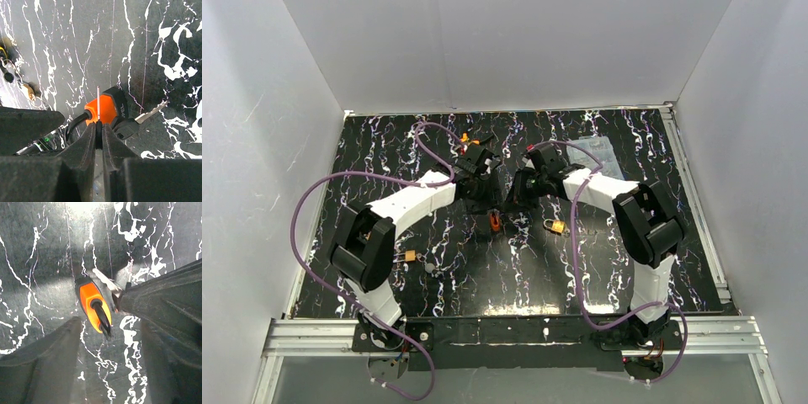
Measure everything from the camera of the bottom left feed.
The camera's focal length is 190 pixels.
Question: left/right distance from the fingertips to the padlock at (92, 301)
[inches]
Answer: Left: 0.6 inches

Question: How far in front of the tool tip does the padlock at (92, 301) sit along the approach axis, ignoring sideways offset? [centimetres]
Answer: 2.3 centimetres

